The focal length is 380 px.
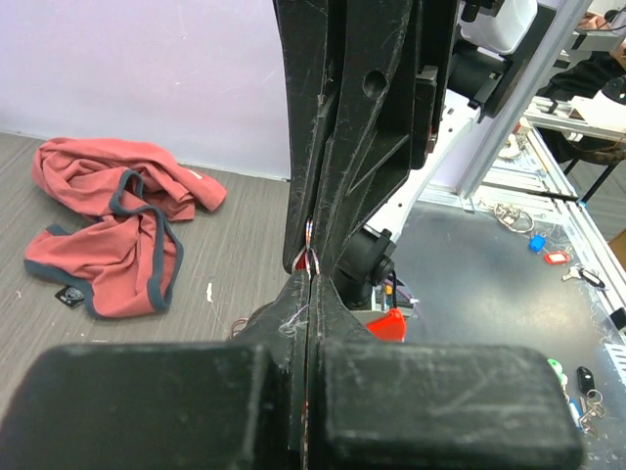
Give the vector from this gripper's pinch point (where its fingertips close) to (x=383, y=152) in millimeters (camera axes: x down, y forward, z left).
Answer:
(-54, 20, -34)

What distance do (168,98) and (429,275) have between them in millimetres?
568

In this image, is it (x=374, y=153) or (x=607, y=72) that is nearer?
(x=374, y=153)

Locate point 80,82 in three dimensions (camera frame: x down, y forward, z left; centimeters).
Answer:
(-28.1, 69.4, 42.5)

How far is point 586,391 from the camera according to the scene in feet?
1.759

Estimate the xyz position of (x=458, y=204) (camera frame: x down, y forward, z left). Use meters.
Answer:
(-0.067, 0.788, -0.299)

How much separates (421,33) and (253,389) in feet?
0.509

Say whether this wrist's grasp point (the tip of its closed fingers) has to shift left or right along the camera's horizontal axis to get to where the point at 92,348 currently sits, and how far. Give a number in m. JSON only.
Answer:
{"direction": "left", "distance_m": 0.018}

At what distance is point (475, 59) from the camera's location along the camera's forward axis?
0.446 meters

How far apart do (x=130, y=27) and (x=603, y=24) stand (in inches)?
34.15

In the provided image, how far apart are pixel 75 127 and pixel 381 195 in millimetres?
796

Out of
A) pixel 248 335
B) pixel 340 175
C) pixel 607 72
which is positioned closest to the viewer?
pixel 248 335

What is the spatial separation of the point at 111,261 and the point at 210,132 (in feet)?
1.104

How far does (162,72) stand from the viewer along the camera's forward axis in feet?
2.210

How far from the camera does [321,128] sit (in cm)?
14.7

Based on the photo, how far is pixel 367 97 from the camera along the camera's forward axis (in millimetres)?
139

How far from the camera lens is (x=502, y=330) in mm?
589

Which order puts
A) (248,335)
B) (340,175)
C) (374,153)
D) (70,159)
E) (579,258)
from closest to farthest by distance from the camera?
(248,335), (340,175), (374,153), (70,159), (579,258)

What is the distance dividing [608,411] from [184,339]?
23.11 inches

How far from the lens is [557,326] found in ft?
2.005

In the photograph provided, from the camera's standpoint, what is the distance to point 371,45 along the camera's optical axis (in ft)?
0.434

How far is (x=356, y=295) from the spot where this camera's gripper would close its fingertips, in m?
0.403

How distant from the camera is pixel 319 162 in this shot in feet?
0.496

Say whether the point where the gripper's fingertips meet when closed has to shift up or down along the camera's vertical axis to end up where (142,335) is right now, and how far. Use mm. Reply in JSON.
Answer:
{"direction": "down", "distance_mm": 111}

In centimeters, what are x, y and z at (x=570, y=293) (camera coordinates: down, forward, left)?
(10.0, 66.7, -45.3)

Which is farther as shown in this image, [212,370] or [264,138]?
[264,138]

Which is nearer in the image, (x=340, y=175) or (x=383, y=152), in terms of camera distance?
(x=340, y=175)
